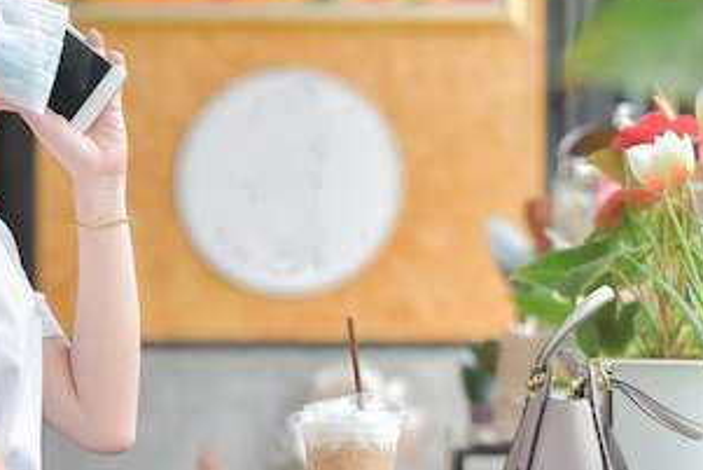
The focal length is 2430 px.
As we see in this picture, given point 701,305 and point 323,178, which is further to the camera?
point 323,178

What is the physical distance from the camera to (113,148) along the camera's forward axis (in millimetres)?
2318

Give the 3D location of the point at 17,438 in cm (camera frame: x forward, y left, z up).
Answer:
(198, 27, -17)

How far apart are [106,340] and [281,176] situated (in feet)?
13.9

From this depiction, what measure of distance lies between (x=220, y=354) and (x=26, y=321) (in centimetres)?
452

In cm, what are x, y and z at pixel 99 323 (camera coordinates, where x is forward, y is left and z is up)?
(230, 24, -8)

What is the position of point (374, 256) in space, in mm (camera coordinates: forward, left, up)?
(6541, -63, -57)

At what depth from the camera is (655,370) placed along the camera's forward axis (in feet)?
6.65

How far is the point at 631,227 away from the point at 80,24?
180 inches

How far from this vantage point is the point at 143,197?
6.56 metres

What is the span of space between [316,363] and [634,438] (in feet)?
14.9

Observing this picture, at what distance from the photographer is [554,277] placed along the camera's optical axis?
2.19 meters

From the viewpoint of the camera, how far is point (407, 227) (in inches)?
258

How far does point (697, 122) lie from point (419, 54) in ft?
14.6

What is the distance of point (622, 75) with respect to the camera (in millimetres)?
917

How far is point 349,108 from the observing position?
21.5 feet

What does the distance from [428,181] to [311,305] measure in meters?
0.46

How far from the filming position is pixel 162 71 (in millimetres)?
6572

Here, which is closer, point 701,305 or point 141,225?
point 701,305

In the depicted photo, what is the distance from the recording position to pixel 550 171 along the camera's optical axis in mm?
6503
